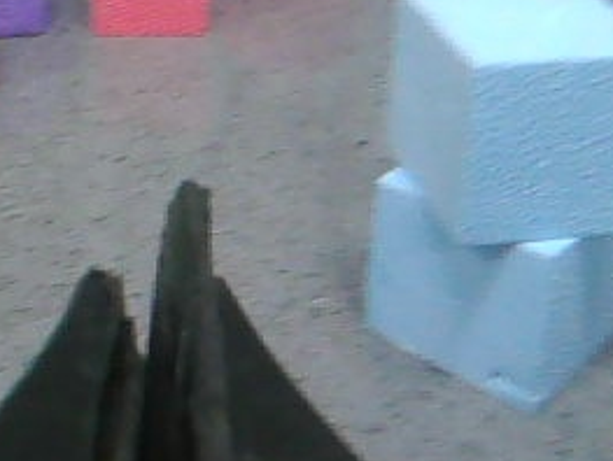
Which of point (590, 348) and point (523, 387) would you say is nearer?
point (523, 387)

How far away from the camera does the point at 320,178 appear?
19.02 inches

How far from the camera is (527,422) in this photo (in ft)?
1.210

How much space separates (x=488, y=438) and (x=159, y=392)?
0.258 m

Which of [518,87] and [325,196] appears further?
[325,196]

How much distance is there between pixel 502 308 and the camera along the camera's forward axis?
36.1 centimetres

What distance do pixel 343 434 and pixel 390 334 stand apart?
5.0cm

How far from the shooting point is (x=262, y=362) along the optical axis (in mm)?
102

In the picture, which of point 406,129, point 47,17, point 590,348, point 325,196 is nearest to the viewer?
point 406,129

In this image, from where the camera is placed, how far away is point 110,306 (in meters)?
0.114

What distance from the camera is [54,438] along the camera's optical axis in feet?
0.282

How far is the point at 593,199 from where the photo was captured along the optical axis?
34.3cm

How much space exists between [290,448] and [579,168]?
10.33 inches

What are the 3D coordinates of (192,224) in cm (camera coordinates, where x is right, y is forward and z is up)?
(-1.2, 12.5, 0.1)

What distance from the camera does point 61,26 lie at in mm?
597

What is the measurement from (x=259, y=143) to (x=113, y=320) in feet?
1.301

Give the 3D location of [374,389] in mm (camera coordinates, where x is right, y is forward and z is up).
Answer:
(21, 375, -50)

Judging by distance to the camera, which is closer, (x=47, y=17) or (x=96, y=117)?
(x=96, y=117)

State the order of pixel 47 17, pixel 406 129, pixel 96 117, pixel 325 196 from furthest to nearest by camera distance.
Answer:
pixel 47 17 > pixel 96 117 > pixel 325 196 > pixel 406 129

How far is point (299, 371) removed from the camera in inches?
14.94

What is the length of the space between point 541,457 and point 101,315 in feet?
0.874

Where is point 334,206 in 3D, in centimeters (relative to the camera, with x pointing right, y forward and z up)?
(1.1, 46.5, 1.0)

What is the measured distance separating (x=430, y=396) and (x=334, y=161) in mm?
148
